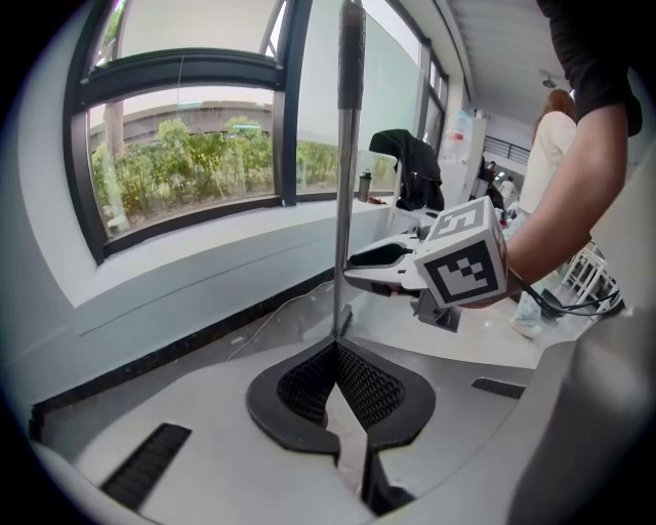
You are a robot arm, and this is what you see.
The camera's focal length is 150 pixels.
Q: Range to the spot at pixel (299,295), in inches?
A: 29.3
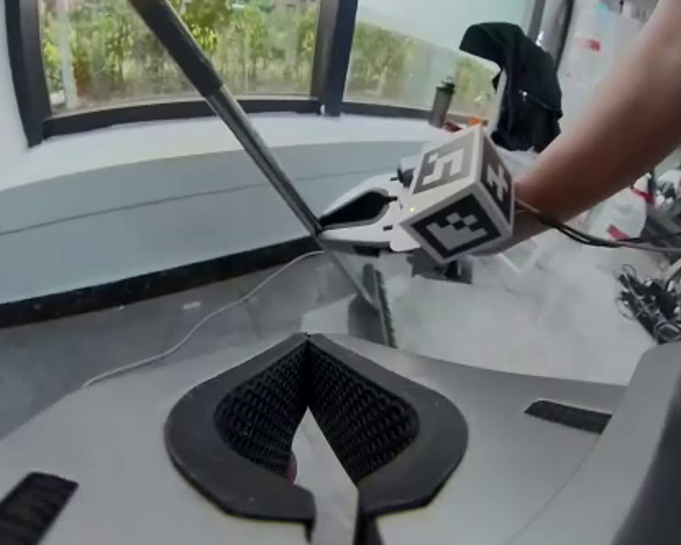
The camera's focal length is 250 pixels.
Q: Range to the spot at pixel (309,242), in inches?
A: 29.1
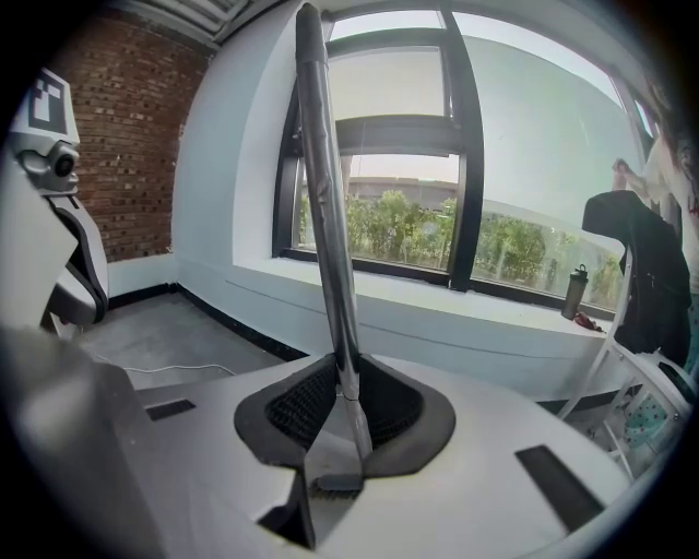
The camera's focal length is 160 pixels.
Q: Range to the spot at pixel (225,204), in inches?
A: 23.9
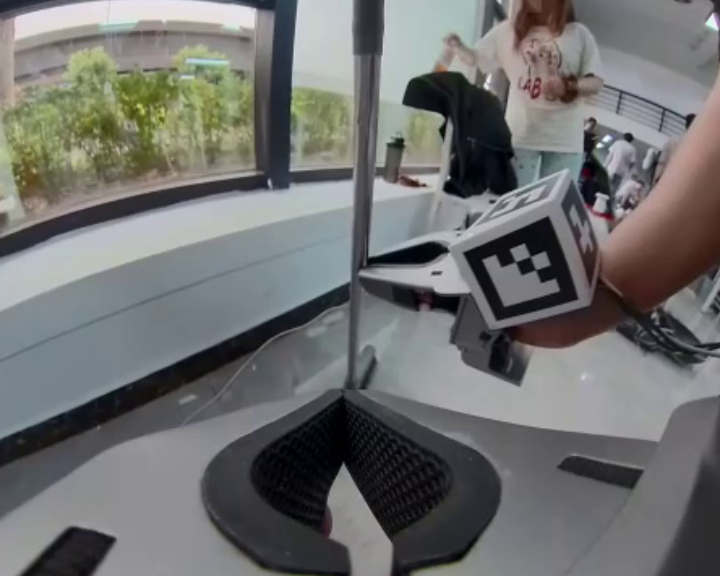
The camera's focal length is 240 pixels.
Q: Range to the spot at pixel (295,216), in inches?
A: 22.3
